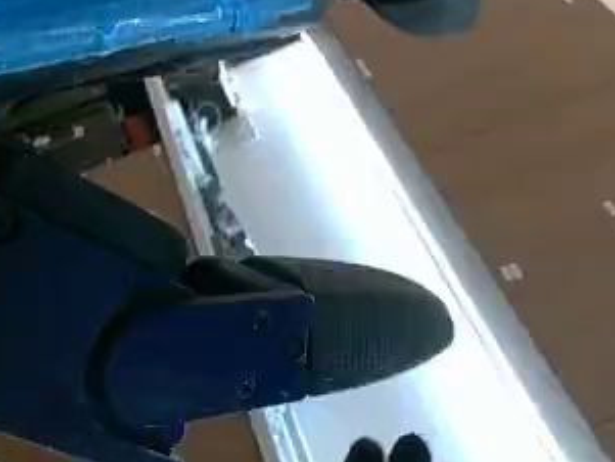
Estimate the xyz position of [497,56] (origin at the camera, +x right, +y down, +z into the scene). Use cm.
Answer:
(63.7, -58.7, 263.8)

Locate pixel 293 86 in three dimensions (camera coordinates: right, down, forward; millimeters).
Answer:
(-51, -534, 2935)

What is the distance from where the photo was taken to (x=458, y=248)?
89.69 inches

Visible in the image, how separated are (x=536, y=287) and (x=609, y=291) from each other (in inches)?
7.18

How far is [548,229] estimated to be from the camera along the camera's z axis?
7.147 feet

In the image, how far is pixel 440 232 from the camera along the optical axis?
7.660 feet

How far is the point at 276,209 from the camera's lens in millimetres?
2634

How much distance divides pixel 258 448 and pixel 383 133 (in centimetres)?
114.4

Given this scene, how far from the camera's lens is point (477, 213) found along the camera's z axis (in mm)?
2253

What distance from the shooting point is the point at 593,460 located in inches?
72.11

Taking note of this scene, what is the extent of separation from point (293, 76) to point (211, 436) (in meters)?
1.513

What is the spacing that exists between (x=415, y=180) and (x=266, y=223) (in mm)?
504

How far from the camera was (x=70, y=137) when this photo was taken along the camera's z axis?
108.49 inches

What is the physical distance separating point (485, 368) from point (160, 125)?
4.341 feet

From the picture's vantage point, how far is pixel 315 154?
2.735 metres

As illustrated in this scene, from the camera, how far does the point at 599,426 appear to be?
71.70 inches

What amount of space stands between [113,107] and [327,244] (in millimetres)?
949

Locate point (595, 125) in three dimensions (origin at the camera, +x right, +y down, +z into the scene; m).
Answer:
(0.869, -0.318, 2.375)
